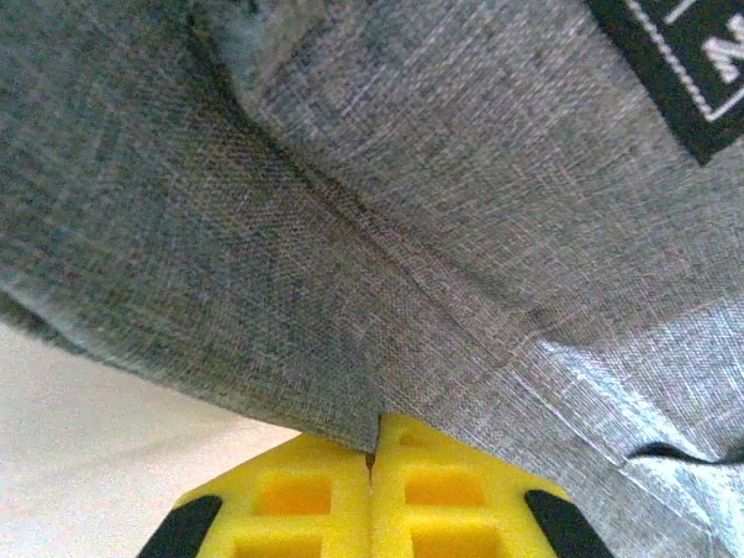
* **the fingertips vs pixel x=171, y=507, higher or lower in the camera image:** higher
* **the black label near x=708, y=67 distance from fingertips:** 3.2in
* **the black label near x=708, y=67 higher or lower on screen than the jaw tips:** higher
